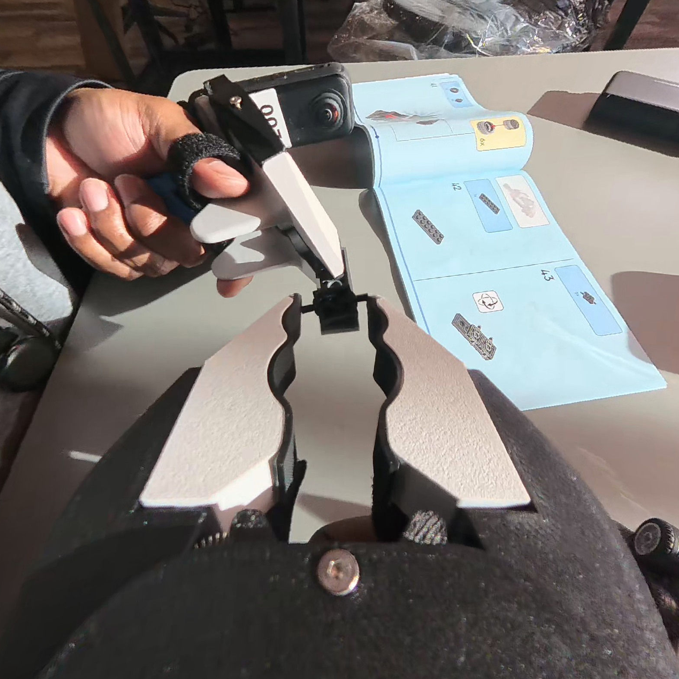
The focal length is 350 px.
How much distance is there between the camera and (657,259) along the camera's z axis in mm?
240

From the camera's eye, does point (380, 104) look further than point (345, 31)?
No

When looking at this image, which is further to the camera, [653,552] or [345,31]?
[345,31]

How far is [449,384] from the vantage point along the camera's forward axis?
0.09m

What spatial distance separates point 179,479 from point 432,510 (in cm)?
4.9

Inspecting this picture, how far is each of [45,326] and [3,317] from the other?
21 millimetres

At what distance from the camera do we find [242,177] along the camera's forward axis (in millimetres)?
166

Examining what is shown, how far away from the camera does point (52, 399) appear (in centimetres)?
19.9

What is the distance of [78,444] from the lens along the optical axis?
18.6 centimetres

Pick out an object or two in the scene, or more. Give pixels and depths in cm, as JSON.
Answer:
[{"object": "dark flat box", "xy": [677, 116], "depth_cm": 29.2}, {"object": "grey table", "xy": [193, 335], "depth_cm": 21.9}, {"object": "open light-blue instruction booklet", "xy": [485, 255], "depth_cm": 24.5}]

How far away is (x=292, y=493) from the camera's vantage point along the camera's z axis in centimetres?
17.2

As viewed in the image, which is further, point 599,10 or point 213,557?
point 599,10

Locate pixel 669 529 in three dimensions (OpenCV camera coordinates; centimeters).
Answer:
(13.4, 7.7, 14.4)

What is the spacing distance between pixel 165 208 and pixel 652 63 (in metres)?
0.53

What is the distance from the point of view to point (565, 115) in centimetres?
33.1

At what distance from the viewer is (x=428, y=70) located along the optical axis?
0.38 meters

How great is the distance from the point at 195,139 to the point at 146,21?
84.58 inches

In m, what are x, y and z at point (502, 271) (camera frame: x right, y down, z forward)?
(0.111, -0.047, 0.238)
